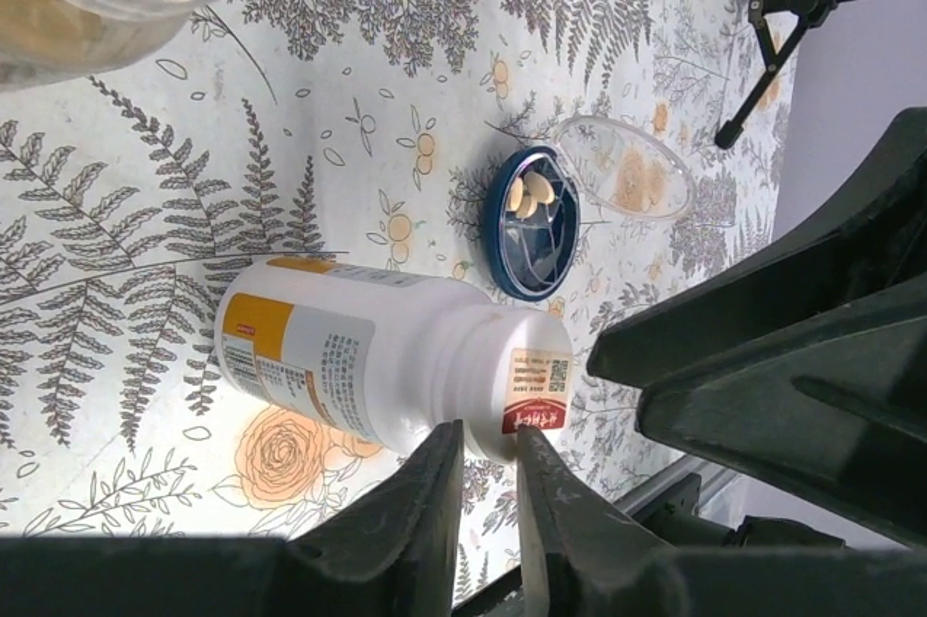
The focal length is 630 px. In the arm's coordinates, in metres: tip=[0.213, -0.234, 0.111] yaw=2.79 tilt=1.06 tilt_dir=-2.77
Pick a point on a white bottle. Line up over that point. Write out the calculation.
White bottle: at (382, 349)
Spot straight below the gripper: (485, 434)
Error right in the image ≈ -0.006 m
Error up in the image ≈ 0.018 m
Image right, in the arm's axes = (cos(yaw), sin(yaw)) = (cos(2.79), sin(2.79)) = (-0.939, 0.344)
Image up, in the arm's axes = (-sin(yaw), cos(yaw)) = (-0.344, -0.939)
Move = error right × image right + error up × image up = -0.006 × (-0.939, 0.344) + 0.018 × (-0.344, -0.939) = (-0.001, -0.019) m
Goal = tip + move = (0.213, -0.234) + (-0.001, -0.019) = (0.212, -0.253) m
Distance to move = √((-0.001)² + (-0.019)²) = 0.019 m
Lined up already (within 0.02 m)? 0.019 < 0.02, so yes
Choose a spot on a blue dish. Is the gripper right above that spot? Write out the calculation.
Blue dish: at (528, 243)
Spot straight below the gripper: (485, 434)
Error right in the image ≈ 0.153 m
Error up in the image ≈ 0.031 m
Image right, in the arm's axes = (cos(yaw), sin(yaw)) = (cos(2.79), sin(2.79)) = (-0.939, 0.344)
Image up, in the arm's axes = (-sin(yaw), cos(yaw)) = (-0.344, -0.939)
Move = error right × image right + error up × image up = 0.153 × (-0.939, 0.344) + 0.031 × (-0.344, -0.939) = (-0.154, 0.024) m
Goal = tip + move = (0.213, -0.234) + (-0.154, 0.024) = (0.059, -0.210) m
Distance to move = √((-0.154)² + 0.024²) = 0.156 m
Lined up (within 0.02 m)? 0.156 ≥ 0.02, so no
